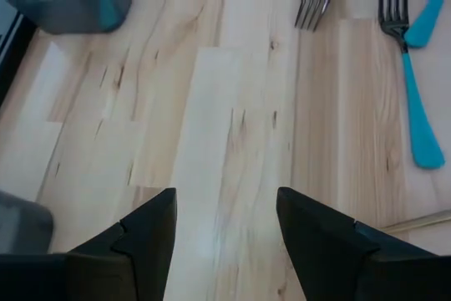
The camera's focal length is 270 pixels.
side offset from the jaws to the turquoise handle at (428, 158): 149 mm to the right
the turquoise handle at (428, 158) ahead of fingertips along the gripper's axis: 80 mm
